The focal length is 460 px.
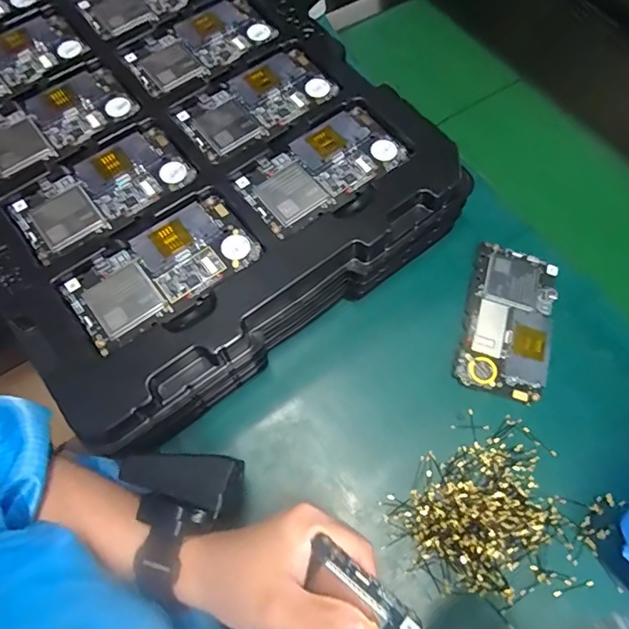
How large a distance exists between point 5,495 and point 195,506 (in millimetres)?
114

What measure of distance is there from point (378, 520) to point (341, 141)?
280mm

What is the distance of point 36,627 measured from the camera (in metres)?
0.196

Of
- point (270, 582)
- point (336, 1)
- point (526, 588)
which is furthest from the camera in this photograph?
point (336, 1)

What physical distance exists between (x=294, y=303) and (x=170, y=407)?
108mm

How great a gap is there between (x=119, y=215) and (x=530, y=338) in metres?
0.325

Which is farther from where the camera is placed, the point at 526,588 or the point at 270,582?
the point at 526,588

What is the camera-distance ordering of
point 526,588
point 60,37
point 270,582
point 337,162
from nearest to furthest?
point 270,582 < point 526,588 < point 337,162 < point 60,37

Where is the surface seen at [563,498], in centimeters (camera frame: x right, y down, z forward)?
(17.2, 12.6, 32.0)

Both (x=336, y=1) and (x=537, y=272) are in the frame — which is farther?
(x=336, y=1)

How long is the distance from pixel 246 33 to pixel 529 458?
0.419 meters

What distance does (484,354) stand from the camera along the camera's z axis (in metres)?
0.355

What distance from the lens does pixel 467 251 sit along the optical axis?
0.390m

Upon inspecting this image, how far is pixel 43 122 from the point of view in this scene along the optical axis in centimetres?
37.0

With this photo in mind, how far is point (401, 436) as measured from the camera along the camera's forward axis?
337 millimetres

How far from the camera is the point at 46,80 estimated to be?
0.385 meters

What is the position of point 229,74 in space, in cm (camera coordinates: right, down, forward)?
(-7.2, -20.3, 39.2)

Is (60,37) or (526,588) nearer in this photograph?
(526,588)

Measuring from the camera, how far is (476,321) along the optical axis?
364 mm

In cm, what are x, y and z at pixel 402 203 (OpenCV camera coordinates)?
(6.4, -8.1, 33.8)

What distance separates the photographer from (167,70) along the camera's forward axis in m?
0.389

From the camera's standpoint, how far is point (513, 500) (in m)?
0.316

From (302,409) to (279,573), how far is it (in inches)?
4.73
